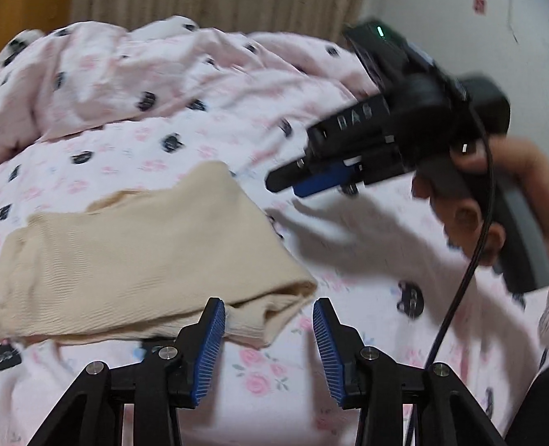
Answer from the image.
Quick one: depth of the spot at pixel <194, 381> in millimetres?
63 mm or so.

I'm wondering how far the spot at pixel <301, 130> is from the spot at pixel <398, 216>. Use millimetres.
About 187 mm, straight-line.

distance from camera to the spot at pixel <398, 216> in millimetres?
Estimated at 276 mm.

